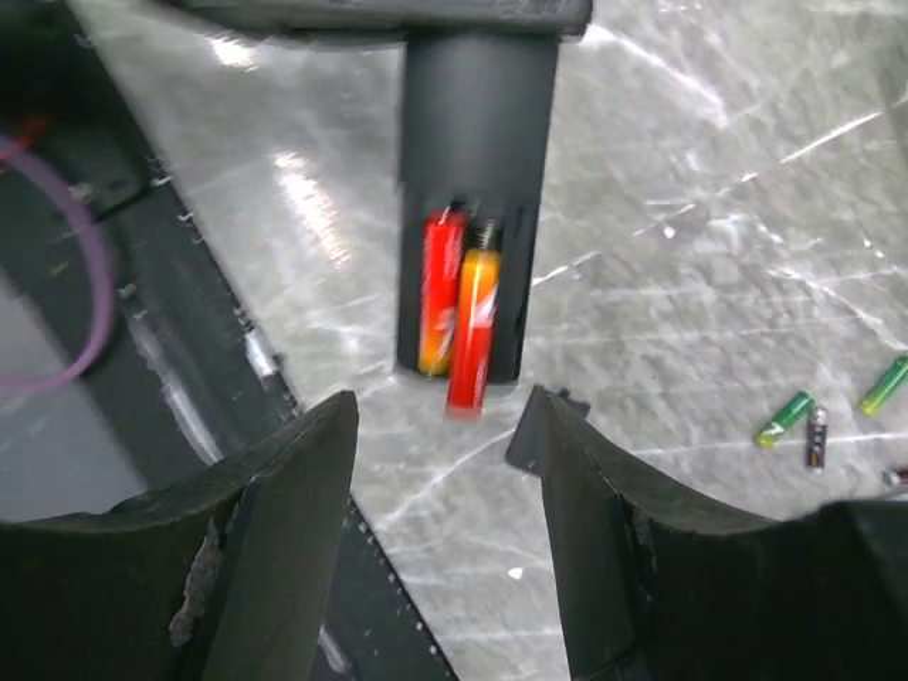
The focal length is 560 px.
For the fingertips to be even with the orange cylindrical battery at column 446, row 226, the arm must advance 3.5 centimetres.
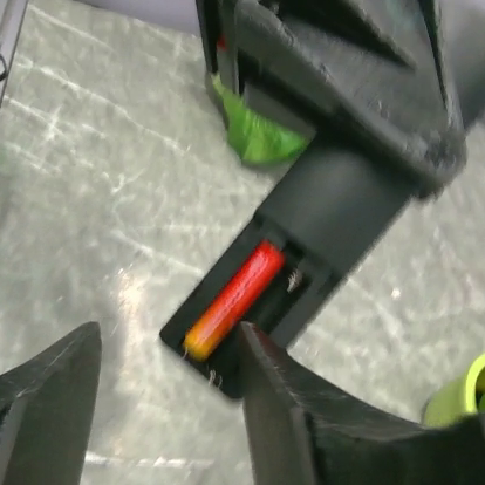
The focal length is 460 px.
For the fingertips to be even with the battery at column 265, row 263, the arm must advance 2.0 centimetres.
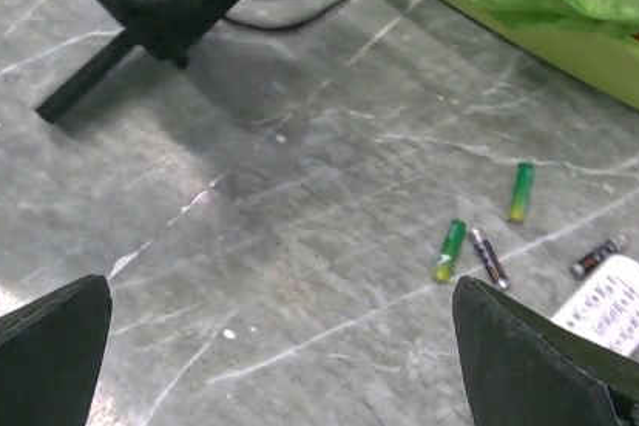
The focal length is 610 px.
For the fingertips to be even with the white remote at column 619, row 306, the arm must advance 11.2 centimetres.
